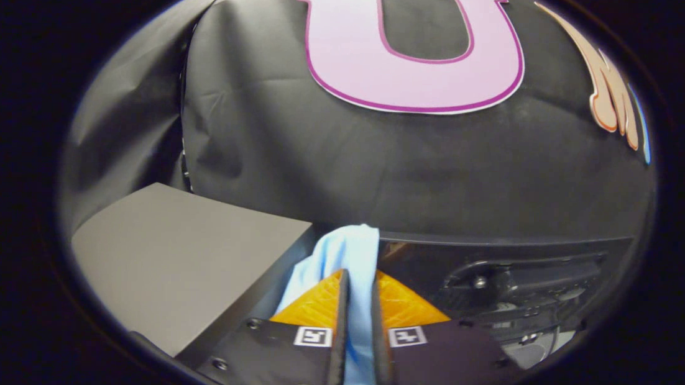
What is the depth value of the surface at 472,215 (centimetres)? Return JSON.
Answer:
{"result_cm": 22.8}
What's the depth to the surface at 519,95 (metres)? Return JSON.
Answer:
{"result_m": 0.138}
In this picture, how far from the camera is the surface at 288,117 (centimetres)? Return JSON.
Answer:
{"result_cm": 25.3}
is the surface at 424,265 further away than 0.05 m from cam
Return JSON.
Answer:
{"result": true}
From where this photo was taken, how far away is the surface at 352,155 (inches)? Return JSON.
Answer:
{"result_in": 9.8}
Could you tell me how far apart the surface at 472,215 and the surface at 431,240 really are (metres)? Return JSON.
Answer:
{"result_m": 0.162}
